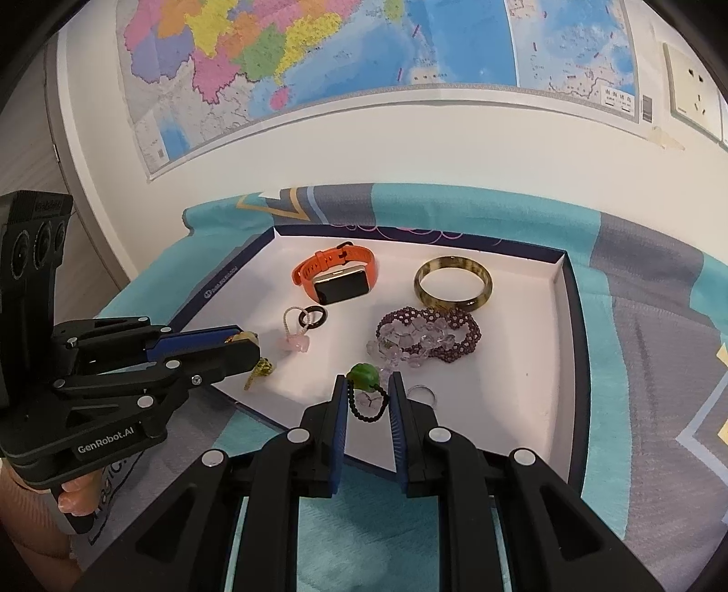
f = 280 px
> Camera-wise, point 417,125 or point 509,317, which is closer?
Point 509,317.
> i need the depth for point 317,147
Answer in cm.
28.6 cm.
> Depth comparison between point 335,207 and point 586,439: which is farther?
Point 335,207.
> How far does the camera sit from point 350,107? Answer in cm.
23.6 cm.
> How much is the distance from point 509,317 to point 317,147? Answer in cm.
27.6 cm.
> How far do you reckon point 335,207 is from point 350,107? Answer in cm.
12.0 cm.
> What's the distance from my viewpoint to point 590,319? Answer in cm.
15.3 cm.
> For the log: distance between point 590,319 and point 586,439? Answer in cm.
11.0 cm.
